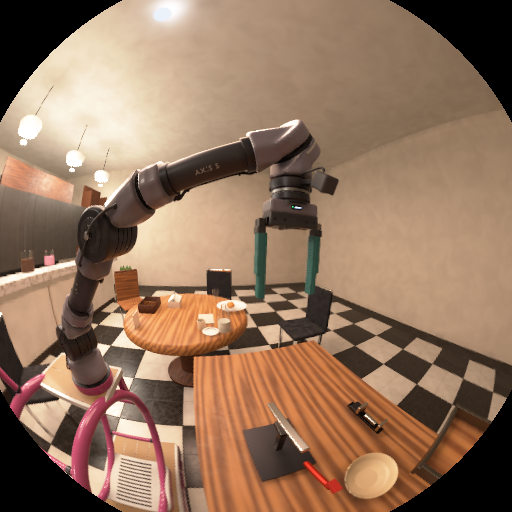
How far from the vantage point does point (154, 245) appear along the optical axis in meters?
4.931

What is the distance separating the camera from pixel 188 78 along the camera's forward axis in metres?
1.480

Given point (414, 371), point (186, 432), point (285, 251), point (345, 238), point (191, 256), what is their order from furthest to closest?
1. point (285, 251)
2. point (191, 256)
3. point (345, 238)
4. point (414, 371)
5. point (186, 432)

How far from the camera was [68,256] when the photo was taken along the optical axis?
87.16 inches

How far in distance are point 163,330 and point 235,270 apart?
462.4 centimetres

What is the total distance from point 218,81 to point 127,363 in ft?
13.536

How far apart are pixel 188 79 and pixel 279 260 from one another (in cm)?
579.3

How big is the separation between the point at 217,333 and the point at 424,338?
3.435m

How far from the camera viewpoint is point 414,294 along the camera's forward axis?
92.85 inches

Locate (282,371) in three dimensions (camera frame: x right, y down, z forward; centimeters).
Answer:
(14.8, 64.5, 81.7)

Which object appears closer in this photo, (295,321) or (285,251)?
(295,321)

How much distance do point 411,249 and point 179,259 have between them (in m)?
6.184

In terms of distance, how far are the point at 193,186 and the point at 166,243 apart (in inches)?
216.92

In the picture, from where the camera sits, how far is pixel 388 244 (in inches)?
120.31

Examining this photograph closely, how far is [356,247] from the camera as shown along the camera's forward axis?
402.8 cm

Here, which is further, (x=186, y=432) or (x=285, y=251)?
(x=285, y=251)

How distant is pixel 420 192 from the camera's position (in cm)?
213.9

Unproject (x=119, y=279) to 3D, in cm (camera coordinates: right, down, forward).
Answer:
(-226.0, 38.9, 224.5)

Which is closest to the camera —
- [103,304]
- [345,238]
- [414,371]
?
[414,371]

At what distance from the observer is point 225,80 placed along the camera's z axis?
1.642m

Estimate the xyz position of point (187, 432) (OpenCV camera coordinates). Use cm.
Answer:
(-55.1, 141.9, 79.8)

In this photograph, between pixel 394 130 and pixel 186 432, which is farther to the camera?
pixel 394 130

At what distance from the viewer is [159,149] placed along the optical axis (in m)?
3.594
